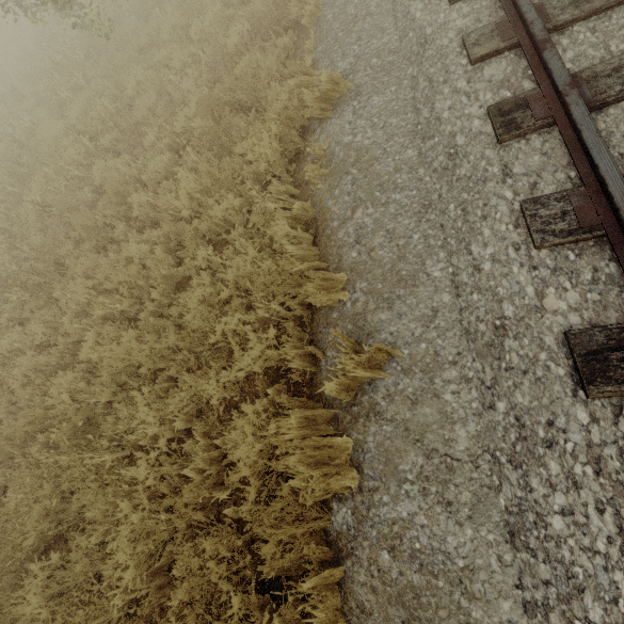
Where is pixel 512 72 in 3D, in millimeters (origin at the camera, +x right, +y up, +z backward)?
(1804, 2165, -3029)

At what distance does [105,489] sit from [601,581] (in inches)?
171

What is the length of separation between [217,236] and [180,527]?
141 inches

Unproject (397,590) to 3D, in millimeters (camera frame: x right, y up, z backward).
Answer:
(552, -1804, -2281)

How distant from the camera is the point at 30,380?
5.27m

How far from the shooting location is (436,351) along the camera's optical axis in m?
2.65

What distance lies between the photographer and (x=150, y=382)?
4.54m

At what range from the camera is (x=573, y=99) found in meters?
2.47

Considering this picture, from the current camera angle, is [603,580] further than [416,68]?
No

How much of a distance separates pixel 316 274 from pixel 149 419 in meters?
2.30

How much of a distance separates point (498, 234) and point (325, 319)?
1.66m

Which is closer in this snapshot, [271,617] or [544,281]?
[544,281]

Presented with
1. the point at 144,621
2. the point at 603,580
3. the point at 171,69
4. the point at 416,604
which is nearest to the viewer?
the point at 603,580

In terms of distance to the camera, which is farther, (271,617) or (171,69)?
(171,69)

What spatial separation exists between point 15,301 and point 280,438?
605cm

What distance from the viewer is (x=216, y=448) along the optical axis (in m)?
3.80

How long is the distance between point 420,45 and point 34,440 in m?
6.96

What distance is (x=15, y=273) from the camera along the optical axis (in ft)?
20.7

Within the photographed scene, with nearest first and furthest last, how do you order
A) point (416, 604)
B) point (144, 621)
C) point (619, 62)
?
point (416, 604) < point (619, 62) < point (144, 621)

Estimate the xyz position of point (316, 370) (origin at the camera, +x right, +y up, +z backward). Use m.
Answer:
(0.04, -0.59, -3.46)

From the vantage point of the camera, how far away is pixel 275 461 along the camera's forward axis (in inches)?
116

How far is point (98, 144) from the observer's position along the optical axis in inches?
262

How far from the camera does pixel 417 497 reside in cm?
239
